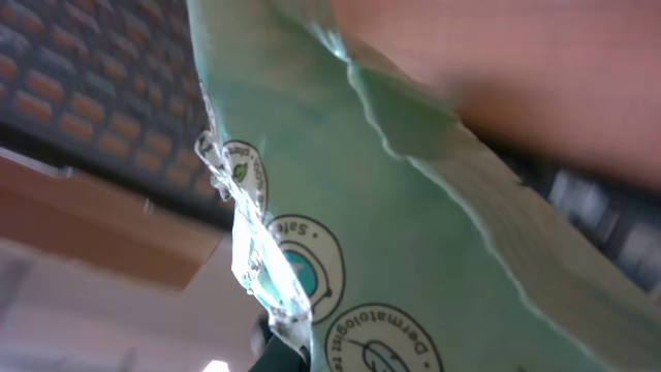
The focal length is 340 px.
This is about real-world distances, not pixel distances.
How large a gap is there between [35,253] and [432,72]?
1.074 metres

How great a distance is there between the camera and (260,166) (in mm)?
83

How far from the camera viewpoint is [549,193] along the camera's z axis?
0.262 m

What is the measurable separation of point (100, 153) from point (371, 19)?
294mm

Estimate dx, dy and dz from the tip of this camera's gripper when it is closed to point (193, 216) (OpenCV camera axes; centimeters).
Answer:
(-16.2, 0.3, 31.0)

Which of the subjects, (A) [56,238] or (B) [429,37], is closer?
(B) [429,37]

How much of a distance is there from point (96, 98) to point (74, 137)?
4.4 centimetres

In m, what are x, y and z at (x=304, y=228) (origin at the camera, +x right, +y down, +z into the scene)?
(-0.005, 0.010, 0.075)

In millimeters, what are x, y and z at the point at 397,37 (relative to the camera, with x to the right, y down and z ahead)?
(52, -110, 250)

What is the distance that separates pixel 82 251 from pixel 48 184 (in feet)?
0.619

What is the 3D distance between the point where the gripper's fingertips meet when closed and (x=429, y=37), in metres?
0.191

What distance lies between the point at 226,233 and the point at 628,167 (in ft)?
1.299

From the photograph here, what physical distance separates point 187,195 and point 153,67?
0.144 m

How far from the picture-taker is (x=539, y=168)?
0.276 m

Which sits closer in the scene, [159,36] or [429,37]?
[429,37]

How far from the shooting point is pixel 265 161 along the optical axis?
0.083m

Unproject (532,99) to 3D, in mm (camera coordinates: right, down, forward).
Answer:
(124, -52, 201)

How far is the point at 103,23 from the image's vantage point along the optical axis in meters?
0.308

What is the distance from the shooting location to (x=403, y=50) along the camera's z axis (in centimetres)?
26.5

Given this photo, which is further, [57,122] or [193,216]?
[193,216]

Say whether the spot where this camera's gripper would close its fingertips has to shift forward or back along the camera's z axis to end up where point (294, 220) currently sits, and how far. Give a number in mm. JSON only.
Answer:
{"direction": "back", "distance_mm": 18}

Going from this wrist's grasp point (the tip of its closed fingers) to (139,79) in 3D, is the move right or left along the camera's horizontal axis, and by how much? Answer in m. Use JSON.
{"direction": "left", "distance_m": 0.189}

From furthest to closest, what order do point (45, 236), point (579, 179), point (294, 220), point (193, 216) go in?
point (45, 236), point (193, 216), point (579, 179), point (294, 220)

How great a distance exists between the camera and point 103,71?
0.321m

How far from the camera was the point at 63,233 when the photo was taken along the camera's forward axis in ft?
2.677

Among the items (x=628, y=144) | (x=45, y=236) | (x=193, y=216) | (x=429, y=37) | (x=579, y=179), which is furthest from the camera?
(x=45, y=236)

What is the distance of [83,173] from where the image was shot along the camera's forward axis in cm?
33.4
